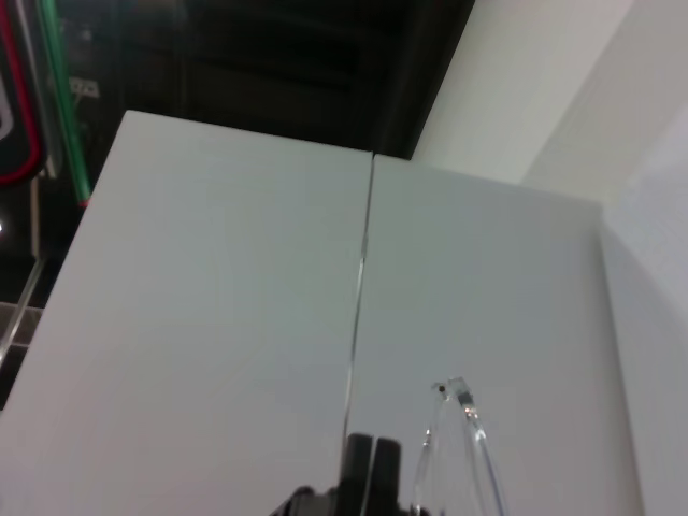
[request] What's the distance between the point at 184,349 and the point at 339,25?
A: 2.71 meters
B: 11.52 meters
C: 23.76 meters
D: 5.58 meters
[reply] A
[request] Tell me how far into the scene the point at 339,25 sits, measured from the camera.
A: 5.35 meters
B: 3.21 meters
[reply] B
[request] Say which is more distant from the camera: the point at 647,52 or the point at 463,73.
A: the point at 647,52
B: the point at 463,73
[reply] B
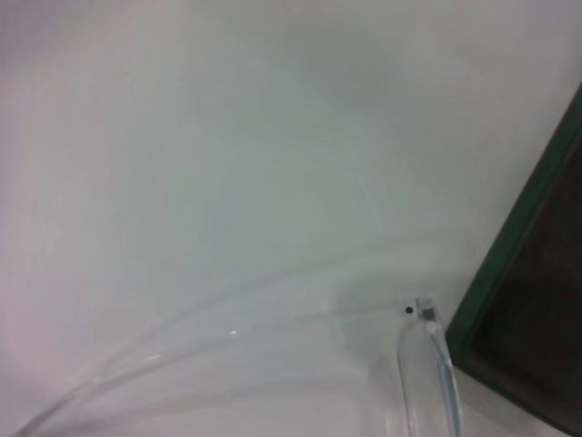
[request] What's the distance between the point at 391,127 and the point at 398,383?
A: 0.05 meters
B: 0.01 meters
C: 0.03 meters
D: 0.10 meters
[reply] D
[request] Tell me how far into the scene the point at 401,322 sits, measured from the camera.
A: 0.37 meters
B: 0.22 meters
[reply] B
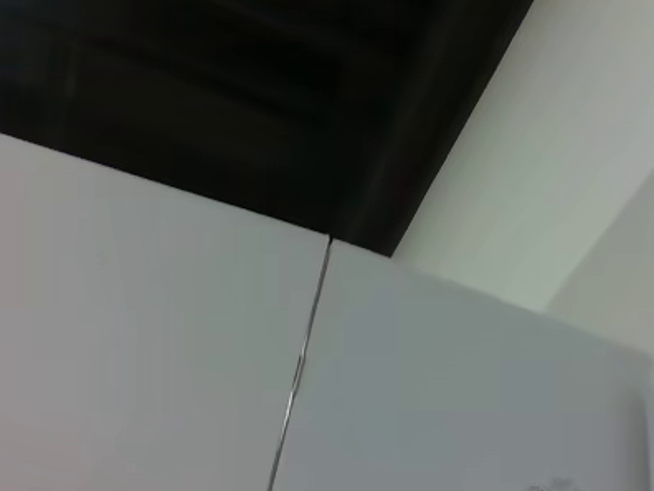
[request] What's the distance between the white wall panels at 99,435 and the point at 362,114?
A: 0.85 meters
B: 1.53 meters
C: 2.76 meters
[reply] C
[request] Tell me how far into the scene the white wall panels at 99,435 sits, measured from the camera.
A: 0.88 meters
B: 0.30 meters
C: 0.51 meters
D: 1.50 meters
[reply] A
